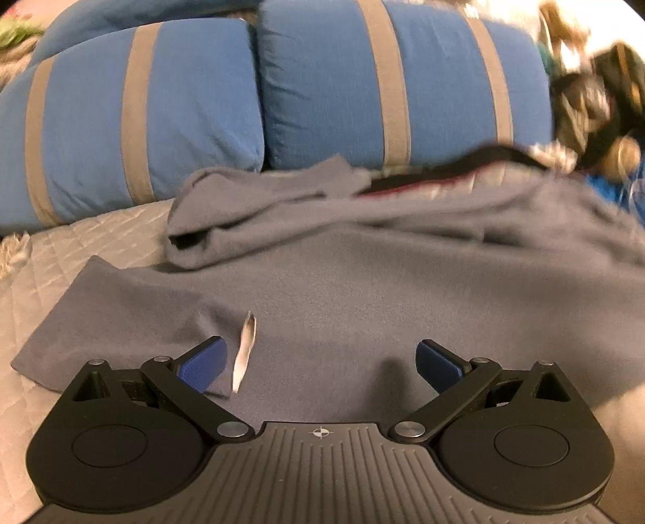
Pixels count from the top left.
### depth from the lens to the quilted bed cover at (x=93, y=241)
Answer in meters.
Approximately 0.322 m.

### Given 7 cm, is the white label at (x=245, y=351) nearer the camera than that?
Nope.

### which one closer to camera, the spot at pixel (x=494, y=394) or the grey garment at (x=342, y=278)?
The spot at pixel (x=494, y=394).

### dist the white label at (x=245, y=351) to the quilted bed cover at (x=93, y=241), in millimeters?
Approximately 326 mm.

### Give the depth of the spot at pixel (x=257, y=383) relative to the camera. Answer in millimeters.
Approximately 139 mm.

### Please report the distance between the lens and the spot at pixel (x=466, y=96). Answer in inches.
Approximately 15.3 in.

